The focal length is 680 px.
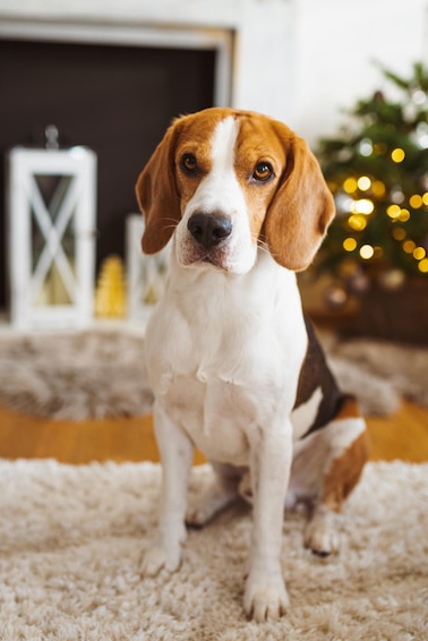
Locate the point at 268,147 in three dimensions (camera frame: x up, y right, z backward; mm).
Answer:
(325, 103, -1274)

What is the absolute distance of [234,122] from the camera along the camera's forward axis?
1270mm

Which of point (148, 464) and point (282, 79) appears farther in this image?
point (282, 79)

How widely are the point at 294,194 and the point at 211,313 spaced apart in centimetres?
28

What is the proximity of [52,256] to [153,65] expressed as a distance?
51.6 inches

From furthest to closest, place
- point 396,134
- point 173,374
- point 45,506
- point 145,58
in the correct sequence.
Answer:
point 145,58
point 396,134
point 45,506
point 173,374

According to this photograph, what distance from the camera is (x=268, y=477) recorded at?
1.42m

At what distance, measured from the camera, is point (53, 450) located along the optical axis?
2233 millimetres

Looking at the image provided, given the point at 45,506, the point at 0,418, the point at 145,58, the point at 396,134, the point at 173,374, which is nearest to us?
the point at 173,374

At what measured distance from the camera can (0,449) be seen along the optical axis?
2.23 m

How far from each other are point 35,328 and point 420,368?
2.02m

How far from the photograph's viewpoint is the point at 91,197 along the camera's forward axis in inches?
143

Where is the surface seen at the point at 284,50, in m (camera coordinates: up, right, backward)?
(1.52, 0.40, -3.80)

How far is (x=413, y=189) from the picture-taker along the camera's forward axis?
336cm

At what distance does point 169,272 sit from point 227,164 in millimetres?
278

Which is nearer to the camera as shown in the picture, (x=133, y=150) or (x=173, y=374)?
(x=173, y=374)

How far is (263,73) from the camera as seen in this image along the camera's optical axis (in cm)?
381

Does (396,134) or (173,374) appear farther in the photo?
(396,134)

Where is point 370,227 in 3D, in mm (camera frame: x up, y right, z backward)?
(467, 783, -3380)

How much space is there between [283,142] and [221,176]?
163 mm

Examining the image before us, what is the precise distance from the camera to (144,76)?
3977 millimetres

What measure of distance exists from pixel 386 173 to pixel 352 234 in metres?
0.35

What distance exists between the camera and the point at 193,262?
1.25 meters
